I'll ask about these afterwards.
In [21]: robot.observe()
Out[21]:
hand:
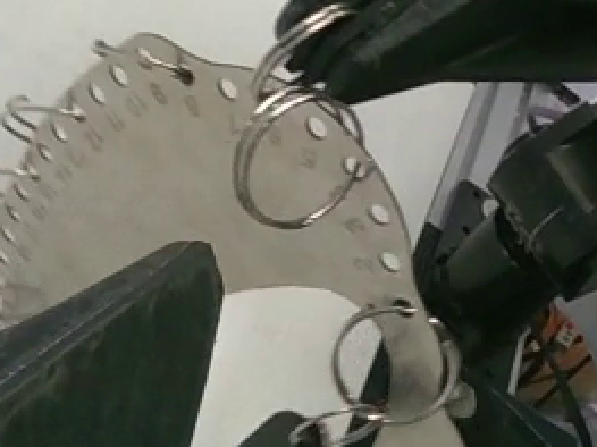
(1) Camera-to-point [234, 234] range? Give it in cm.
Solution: 17.7
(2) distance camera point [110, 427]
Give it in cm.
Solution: 11.7
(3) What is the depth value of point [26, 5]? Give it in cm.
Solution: 56.6
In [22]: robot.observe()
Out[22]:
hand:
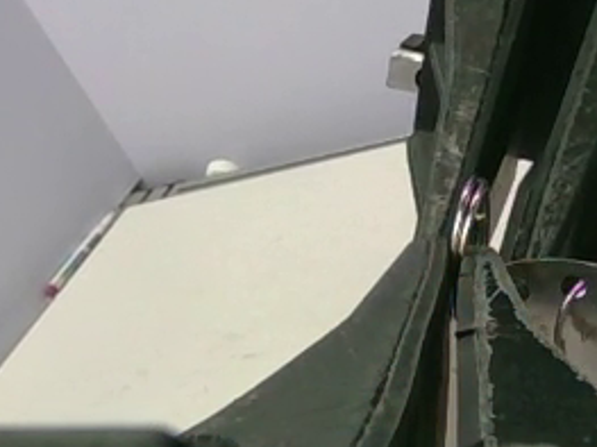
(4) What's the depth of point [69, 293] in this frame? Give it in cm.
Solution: 96.8
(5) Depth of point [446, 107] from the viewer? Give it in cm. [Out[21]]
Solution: 72.7
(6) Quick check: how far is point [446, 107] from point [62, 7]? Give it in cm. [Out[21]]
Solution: 28.4
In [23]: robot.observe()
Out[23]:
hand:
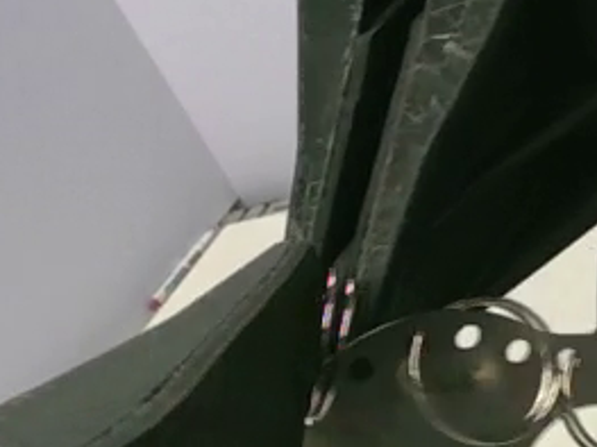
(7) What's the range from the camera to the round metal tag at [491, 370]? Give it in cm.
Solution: 14.9
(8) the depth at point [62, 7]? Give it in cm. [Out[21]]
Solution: 58.0
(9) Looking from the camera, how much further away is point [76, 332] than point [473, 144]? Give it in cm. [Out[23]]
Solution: 81.2
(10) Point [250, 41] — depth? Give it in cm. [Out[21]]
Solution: 64.9
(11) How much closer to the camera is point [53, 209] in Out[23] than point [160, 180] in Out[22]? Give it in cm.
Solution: 18.2
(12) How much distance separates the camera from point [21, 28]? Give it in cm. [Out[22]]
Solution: 104.6
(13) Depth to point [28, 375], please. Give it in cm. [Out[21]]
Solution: 9.9
